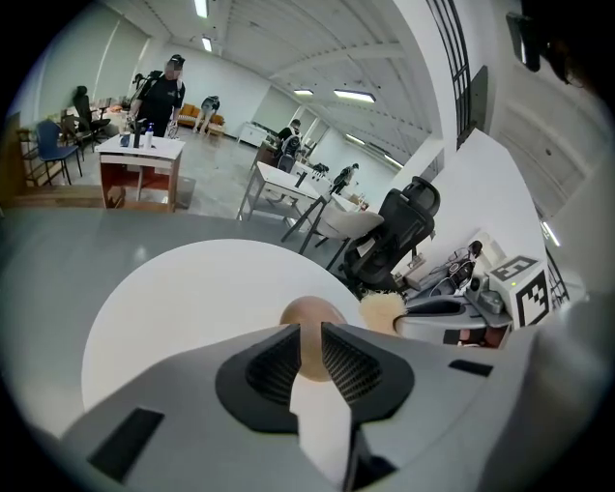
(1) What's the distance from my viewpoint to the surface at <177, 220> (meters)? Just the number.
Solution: 0.95
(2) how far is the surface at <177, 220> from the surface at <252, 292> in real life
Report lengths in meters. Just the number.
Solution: 1.24
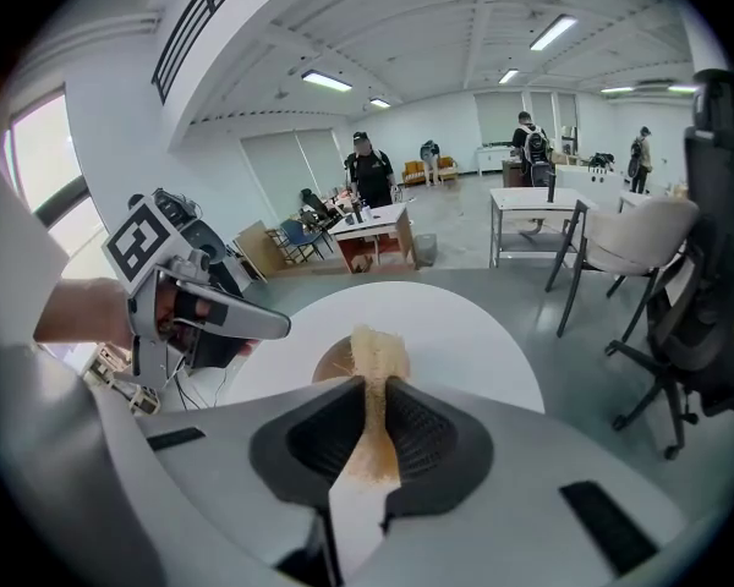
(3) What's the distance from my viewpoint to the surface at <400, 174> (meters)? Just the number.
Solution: 5.21
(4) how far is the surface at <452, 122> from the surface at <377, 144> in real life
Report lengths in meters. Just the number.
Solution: 2.29
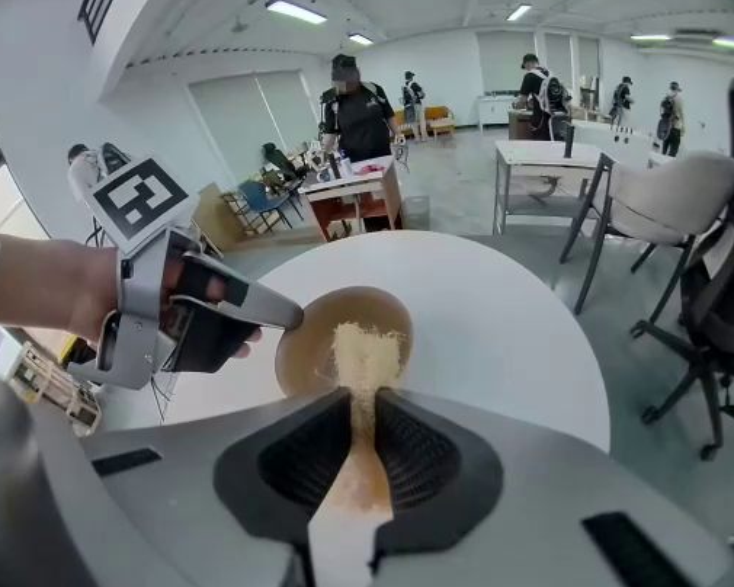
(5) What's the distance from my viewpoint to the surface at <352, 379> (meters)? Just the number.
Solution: 0.11
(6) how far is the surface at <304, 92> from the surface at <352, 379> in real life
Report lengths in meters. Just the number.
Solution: 6.51
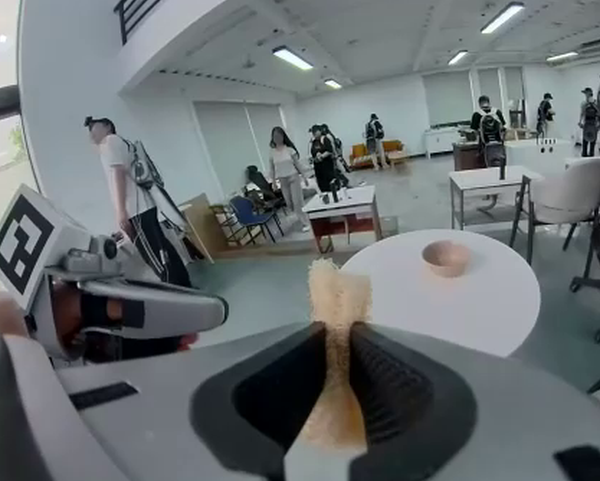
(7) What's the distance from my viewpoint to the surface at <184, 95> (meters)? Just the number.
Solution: 2.93
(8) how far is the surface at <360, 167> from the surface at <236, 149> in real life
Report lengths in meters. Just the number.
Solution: 3.37
